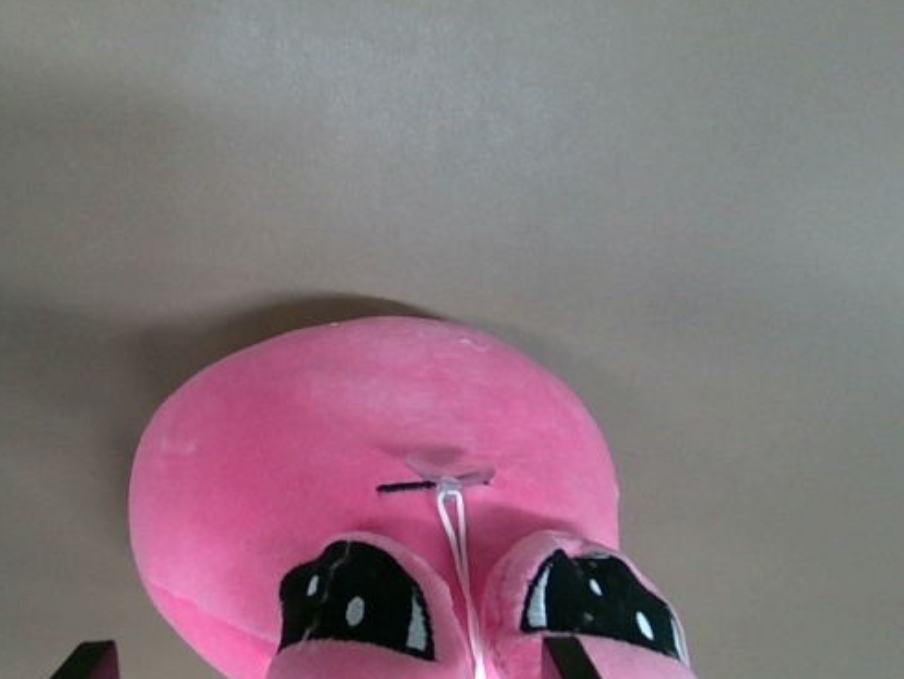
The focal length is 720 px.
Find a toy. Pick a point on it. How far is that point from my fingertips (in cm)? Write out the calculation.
Where the fingertips would meet: pixel (332, 652), depth ≈ 16.4 cm
Toy: pixel (372, 500), depth ≈ 20.4 cm
Ahead = object depth - fingertip depth = 20.4 - 16.4 = 4.0 cm
Right of the fingertips ≈ 0.9 cm
Down from the fingertips ≈ -2.9 cm
Total distance = √(ahead² + right² + down²) = √(4.0² + 0.9² + (-2.9)²) = 5.0 cm
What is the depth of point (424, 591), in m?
0.17
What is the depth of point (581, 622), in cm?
17.6
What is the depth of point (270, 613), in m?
0.20
